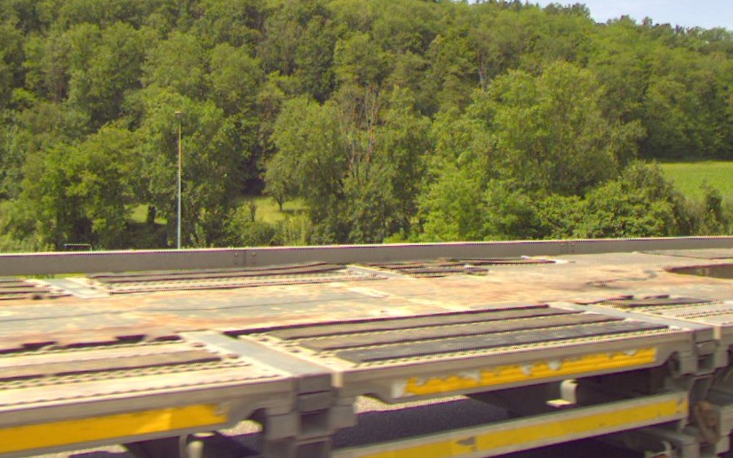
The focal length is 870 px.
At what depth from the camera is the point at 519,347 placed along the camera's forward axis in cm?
302

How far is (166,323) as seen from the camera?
318 cm

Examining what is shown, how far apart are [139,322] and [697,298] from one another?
8.59ft

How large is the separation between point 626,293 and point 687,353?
678mm

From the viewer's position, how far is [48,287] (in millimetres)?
3991

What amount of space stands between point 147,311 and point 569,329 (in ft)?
5.28

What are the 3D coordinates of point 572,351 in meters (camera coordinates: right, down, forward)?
(0.70, 0.40, 3.20)

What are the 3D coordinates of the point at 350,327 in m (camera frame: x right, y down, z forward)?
(-0.07, 0.35, 3.31)

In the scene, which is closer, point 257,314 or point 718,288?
point 257,314

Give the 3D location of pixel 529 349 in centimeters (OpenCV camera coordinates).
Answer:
(54, 39, 308)

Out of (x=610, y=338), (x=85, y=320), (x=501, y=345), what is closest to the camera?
(x=501, y=345)

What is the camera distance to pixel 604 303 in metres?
4.13

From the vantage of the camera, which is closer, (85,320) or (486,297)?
(85,320)

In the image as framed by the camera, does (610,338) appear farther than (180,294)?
No

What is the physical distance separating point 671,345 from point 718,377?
91 centimetres

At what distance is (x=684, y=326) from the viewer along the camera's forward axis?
11.8ft

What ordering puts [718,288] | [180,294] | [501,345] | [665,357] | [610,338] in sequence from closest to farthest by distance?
1. [501,345]
2. [610,338]
3. [665,357]
4. [180,294]
5. [718,288]

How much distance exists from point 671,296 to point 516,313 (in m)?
0.97

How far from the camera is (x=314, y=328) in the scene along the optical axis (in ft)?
10.8

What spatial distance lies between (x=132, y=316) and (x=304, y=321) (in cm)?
66

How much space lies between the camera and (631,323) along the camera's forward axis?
11.7 ft

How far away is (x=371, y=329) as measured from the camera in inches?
130

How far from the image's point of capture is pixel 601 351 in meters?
3.38
